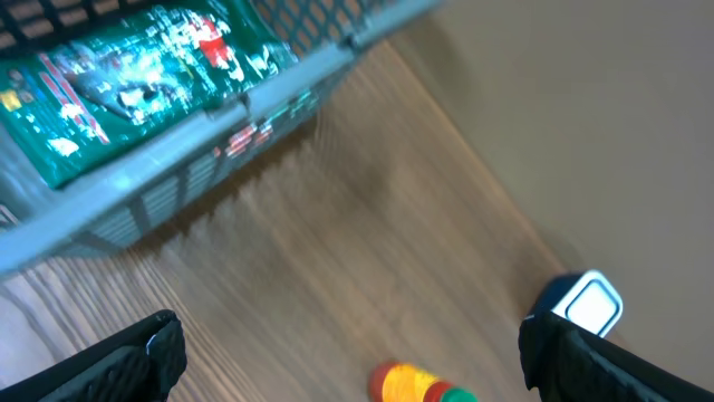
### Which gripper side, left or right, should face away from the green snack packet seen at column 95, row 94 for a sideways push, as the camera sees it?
right

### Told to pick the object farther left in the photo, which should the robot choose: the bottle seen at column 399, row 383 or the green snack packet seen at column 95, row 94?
the green snack packet

